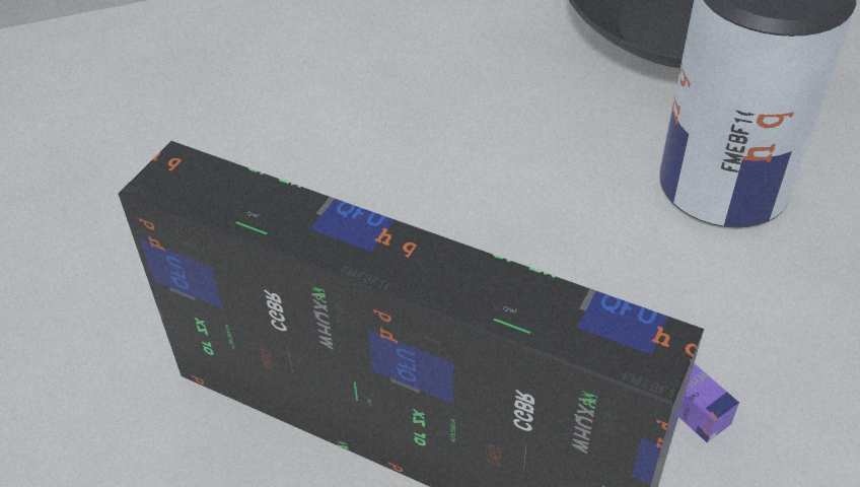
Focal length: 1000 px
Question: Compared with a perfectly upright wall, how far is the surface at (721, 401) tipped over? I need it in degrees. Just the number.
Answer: 90

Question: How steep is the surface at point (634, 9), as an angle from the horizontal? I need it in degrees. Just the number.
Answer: 0

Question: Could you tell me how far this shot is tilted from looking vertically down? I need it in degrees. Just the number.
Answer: 43

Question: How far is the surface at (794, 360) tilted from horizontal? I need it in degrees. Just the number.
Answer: 0

